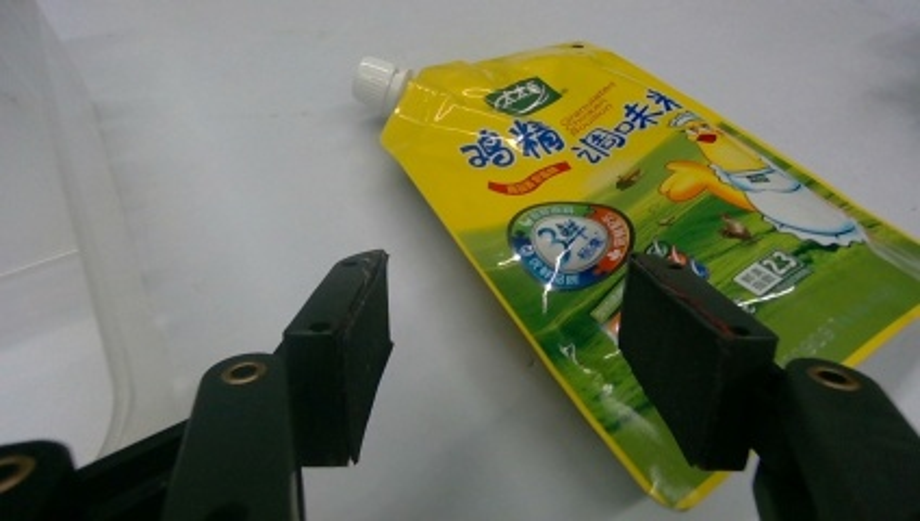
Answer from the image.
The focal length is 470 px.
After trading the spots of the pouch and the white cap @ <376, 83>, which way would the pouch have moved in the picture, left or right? left
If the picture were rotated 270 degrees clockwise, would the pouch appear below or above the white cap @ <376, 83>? above
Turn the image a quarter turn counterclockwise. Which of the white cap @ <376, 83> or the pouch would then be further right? the pouch
